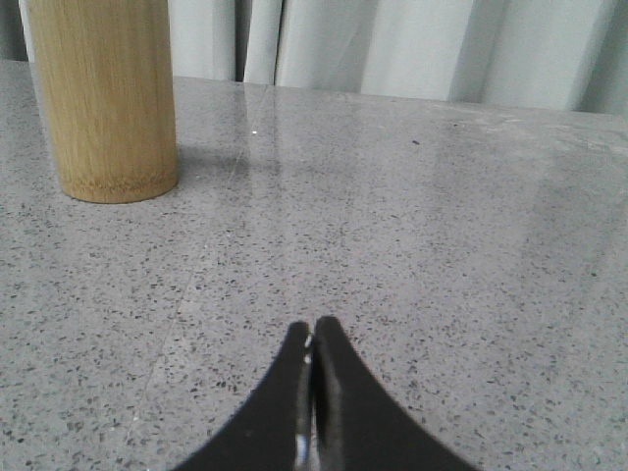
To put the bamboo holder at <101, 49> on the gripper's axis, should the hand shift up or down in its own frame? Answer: Up
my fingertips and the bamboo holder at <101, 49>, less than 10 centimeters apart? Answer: No
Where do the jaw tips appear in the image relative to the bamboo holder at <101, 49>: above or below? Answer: Below
